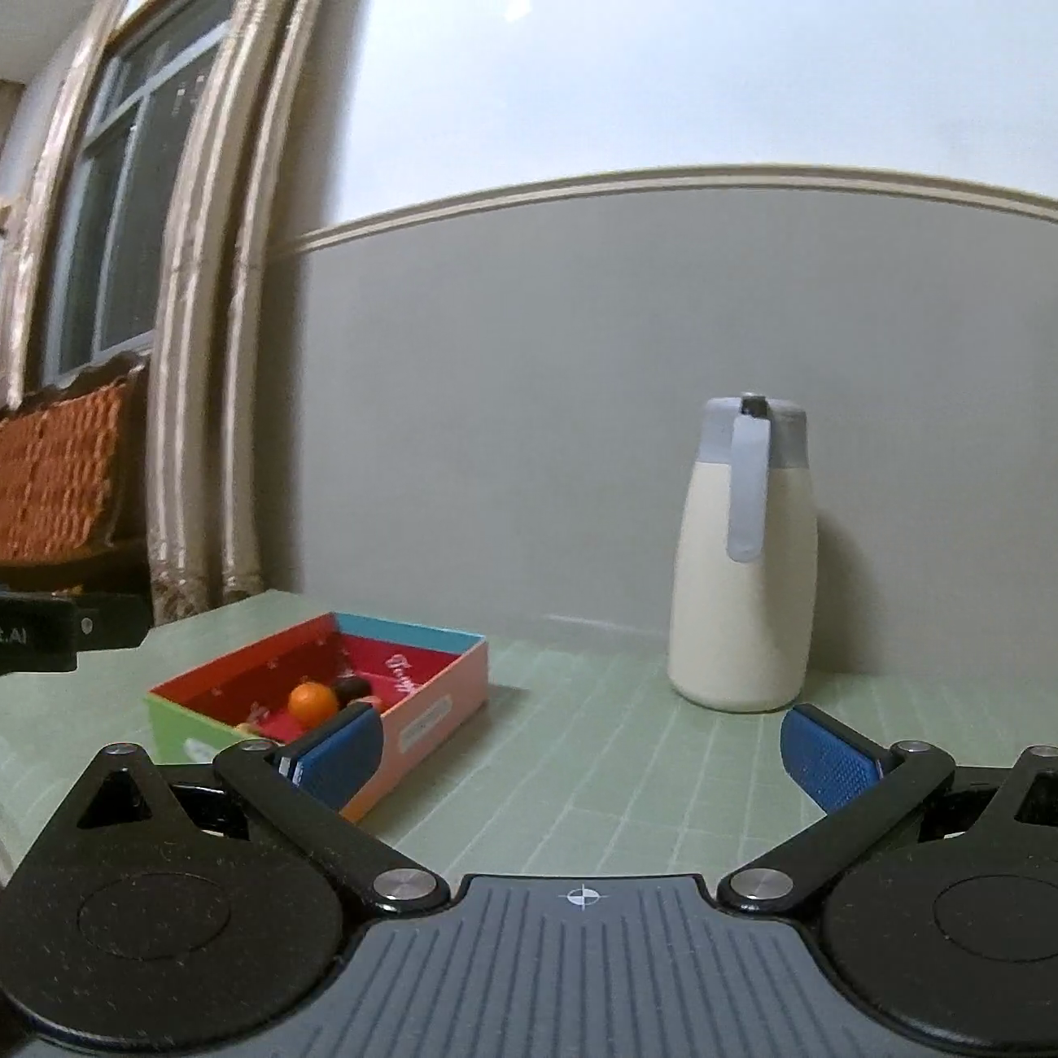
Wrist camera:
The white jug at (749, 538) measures 12 cm across.
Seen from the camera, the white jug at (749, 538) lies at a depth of 44 cm.
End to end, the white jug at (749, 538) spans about 26 cm.
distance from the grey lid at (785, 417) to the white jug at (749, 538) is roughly 12 cm
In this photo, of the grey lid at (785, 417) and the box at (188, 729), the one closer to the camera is the box.
